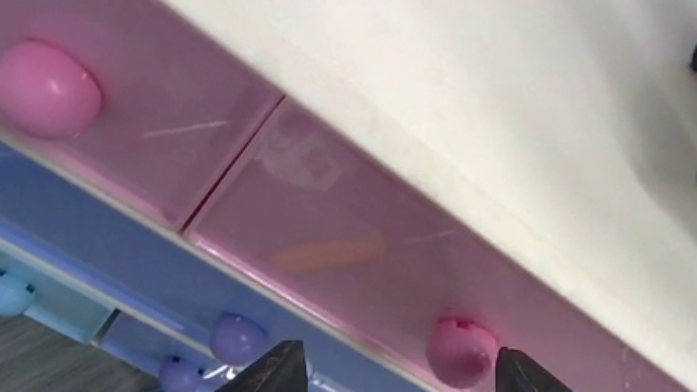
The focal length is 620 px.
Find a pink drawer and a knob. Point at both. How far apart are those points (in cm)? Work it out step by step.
Pink drawer: at (132, 103), depth ≈ 11.8 cm
Knob: at (44, 89), depth ≈ 11.2 cm
Difference in the image plane ≈ 1.4 cm
Depth difference = 11.8 - 11.2 = 0.6 cm
Total distance = √(difference in the image plane² + depth difference²) = √(1.4² + 0.6²) = 1.5 cm
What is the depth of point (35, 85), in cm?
11.2
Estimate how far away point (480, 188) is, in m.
0.122
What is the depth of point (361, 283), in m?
0.144
